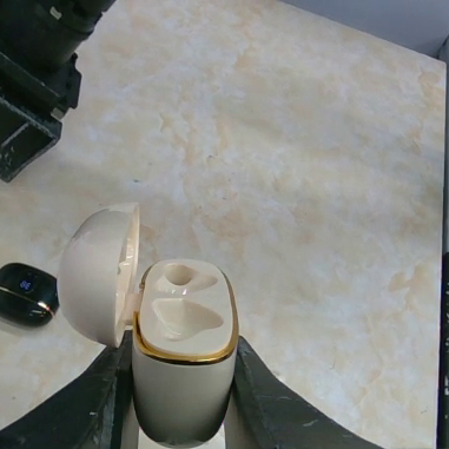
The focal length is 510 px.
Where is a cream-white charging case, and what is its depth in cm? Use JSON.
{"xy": [177, 311], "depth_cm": 11.3}
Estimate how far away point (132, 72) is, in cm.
54.7
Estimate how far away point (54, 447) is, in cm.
7.2
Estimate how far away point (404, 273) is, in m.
0.477
